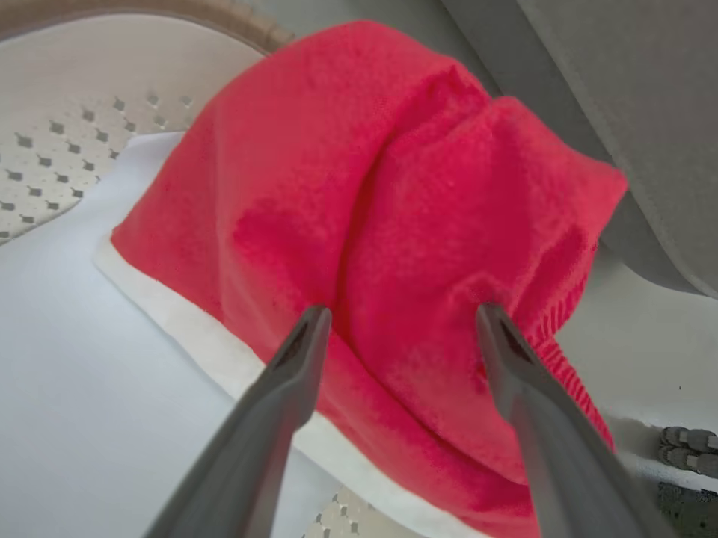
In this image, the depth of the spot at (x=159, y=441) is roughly 7.8 inches.
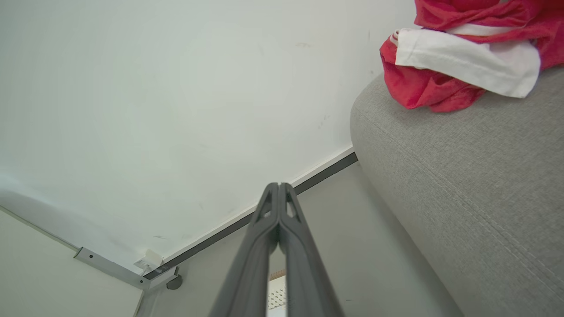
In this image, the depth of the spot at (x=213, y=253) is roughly 36.7 inches.
